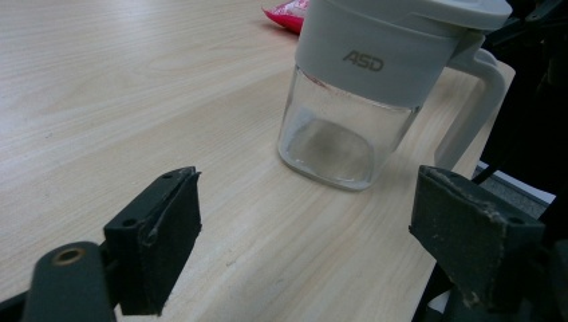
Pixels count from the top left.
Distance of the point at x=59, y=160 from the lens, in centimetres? 16.2 cm
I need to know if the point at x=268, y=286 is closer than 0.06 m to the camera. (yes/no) no
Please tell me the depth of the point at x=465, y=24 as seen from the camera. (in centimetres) 12.0 cm
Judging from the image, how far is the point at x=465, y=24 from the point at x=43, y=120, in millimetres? 237 mm
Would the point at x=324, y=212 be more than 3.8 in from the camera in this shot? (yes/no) yes
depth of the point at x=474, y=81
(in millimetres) 373 mm
